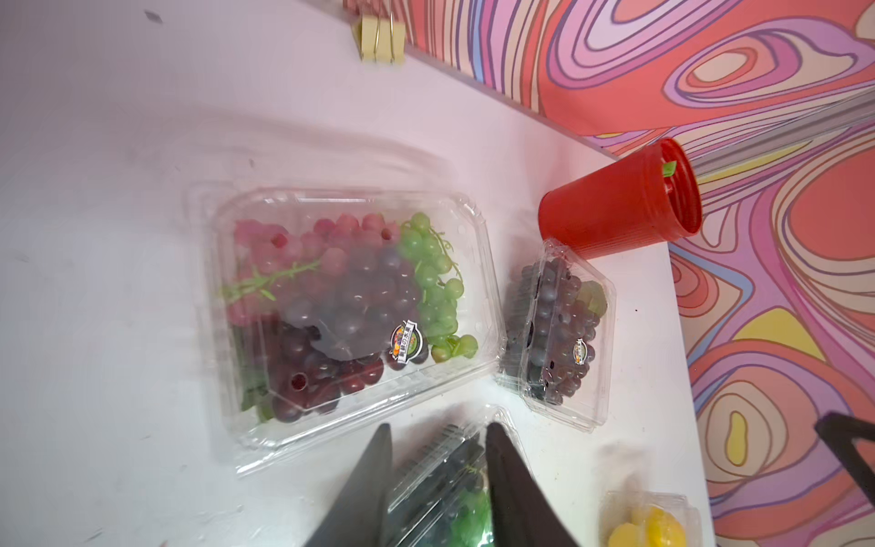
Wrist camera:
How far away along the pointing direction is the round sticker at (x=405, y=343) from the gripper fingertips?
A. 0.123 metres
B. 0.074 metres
A.

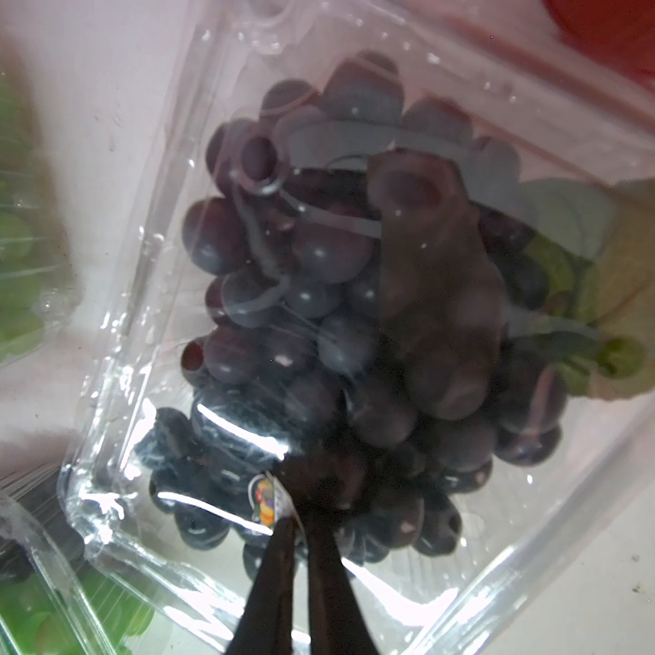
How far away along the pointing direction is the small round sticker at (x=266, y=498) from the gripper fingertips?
0.005 metres

